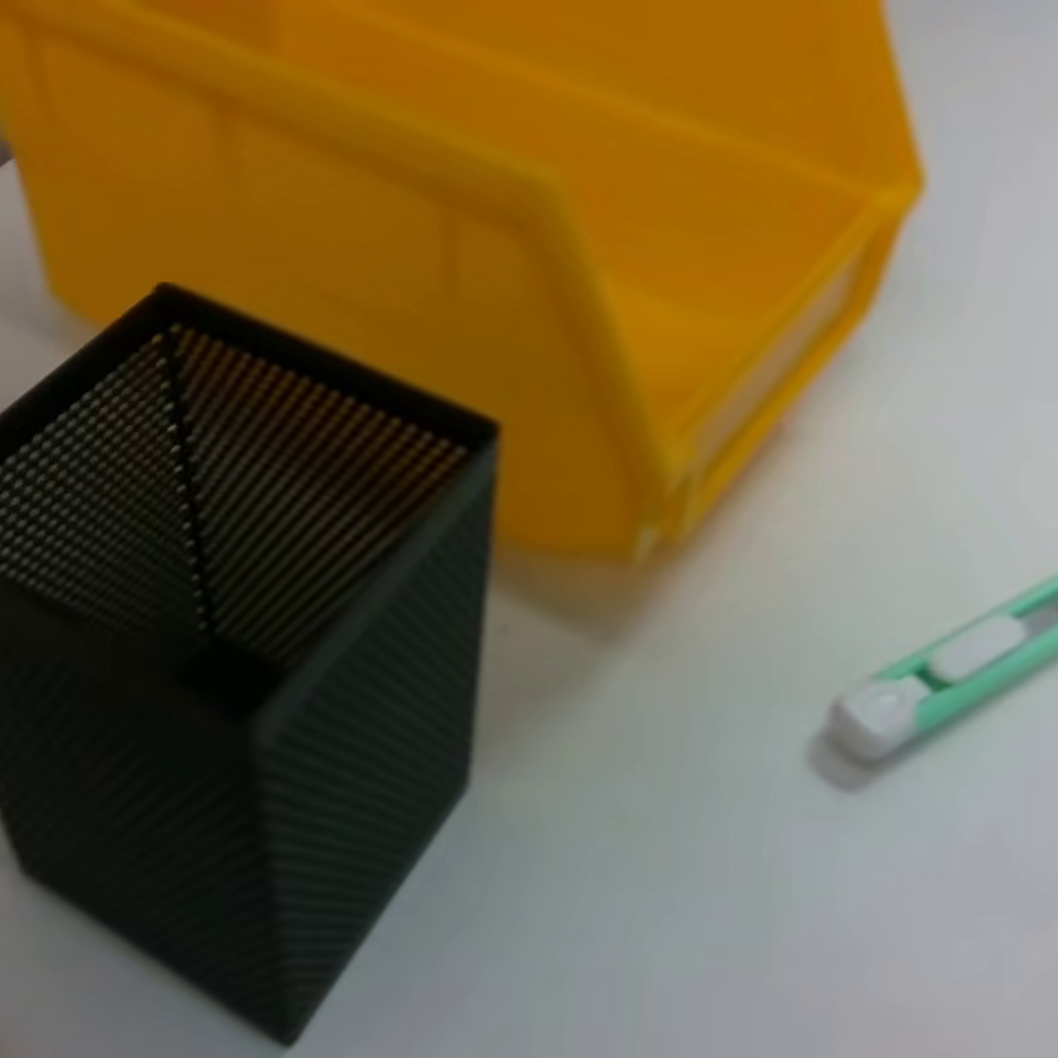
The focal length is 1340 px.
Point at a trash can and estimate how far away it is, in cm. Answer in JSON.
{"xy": [545, 331], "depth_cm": 27.4}
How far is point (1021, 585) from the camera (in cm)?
33.4
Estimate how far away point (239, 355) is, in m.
0.243
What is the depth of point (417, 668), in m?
0.228
